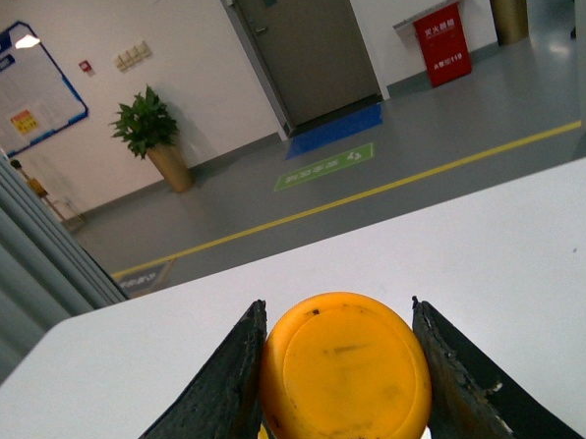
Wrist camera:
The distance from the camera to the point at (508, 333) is 29.2 centimetres.
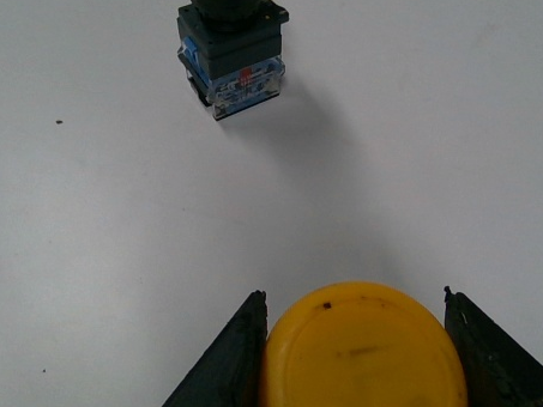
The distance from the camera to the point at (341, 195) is 18.8 centimetres.
